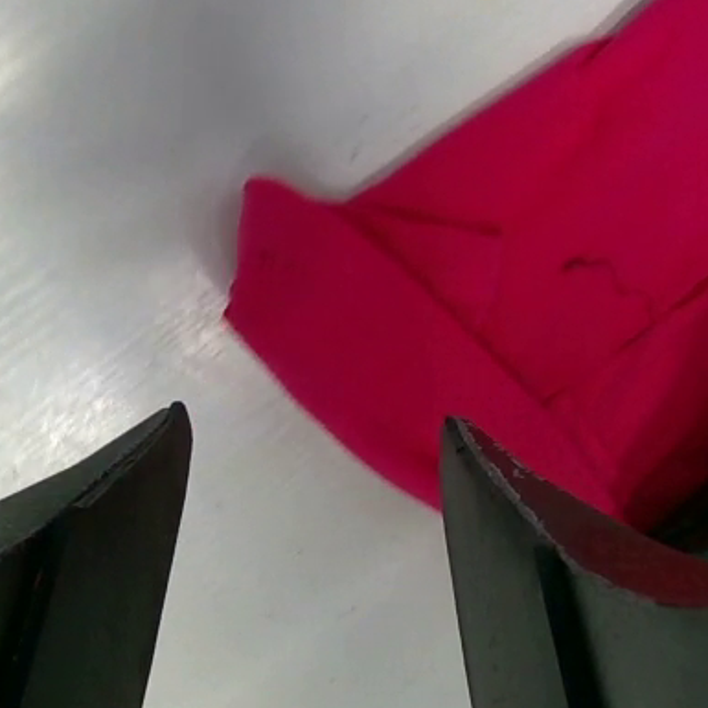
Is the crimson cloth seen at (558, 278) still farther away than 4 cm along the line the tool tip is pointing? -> Yes
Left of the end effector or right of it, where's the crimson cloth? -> right
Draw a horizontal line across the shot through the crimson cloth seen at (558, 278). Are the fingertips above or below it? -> Below
